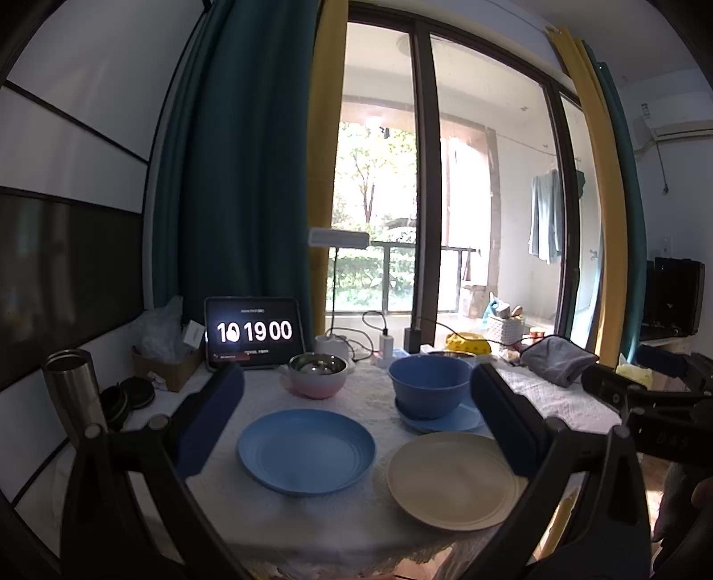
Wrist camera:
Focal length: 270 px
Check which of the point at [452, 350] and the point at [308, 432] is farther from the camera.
point at [452, 350]

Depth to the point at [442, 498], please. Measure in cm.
25.3

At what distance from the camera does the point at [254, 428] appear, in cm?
35.4

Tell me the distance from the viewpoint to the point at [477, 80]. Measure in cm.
87.7

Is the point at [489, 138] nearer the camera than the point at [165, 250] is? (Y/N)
N

